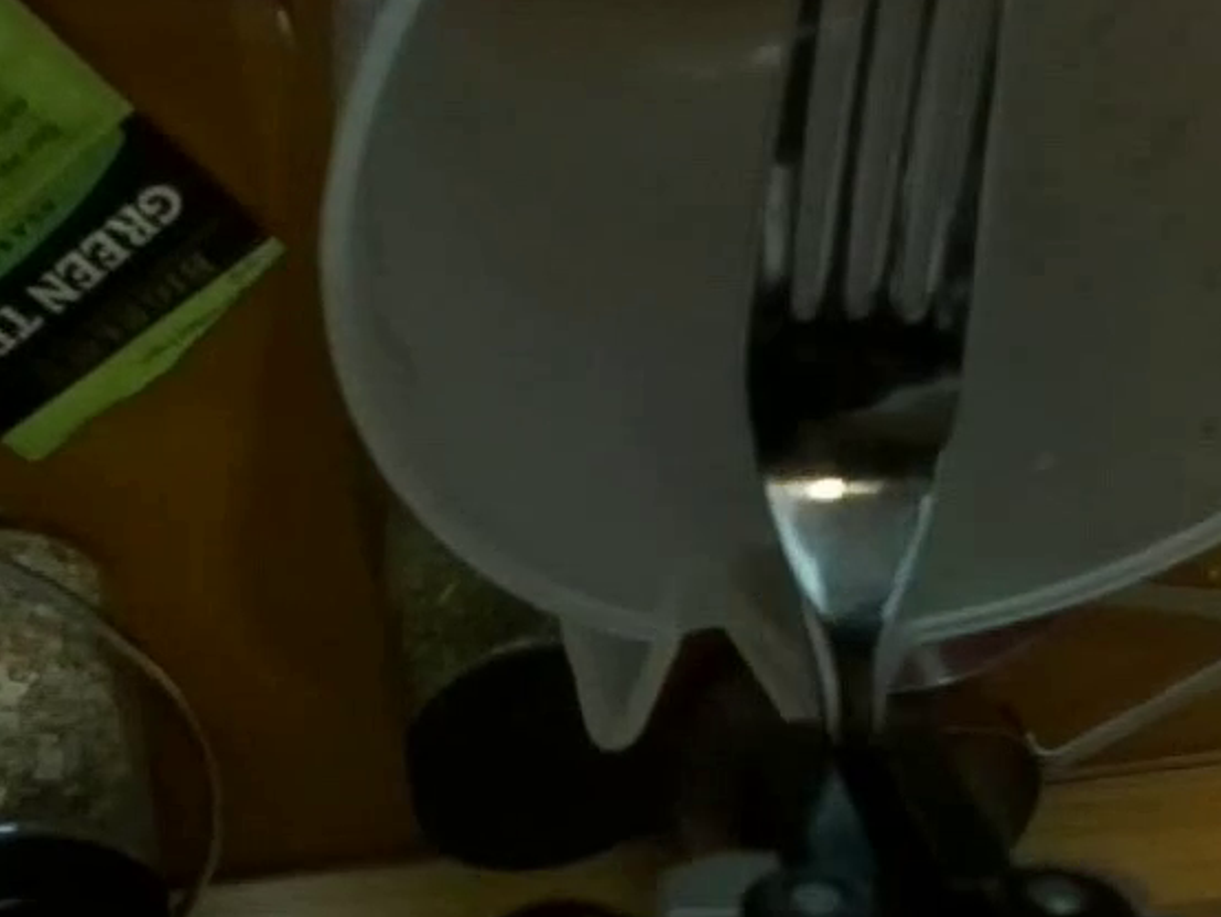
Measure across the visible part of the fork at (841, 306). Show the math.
Physical span ≈ 2.1 cm
Edges: (755, 296), (967, 322)
Span in pixels = sqrt((967 - 755)^2 + (322 - 296)^2) = 214 px
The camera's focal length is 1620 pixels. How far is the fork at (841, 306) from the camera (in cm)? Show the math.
Depth = focal length * physical span / span in pixels = 1620 * 2.1 / 214 = 15.9 cm
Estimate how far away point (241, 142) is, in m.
0.274
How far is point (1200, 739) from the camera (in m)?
0.481
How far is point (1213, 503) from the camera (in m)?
0.189
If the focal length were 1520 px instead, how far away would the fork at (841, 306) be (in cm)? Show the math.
Depth = focal length * physical span / span in pixels = 1520 * 2.1 / 214 = 14.9 cm
